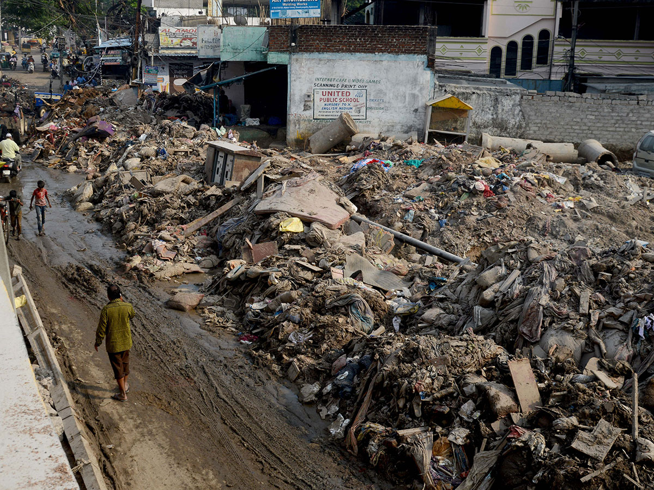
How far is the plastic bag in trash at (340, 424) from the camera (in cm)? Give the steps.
Edges: (348, 418), (335, 437)
True size ≈ 26.2 cm
Size in pixels = √((348 - 335)² + (437 - 418)²) = 23 px
Focal length ≈ 580 px
Depth = focal length · true size / size in pixels = 580 · 26.2 / 23 = 660.7 cm
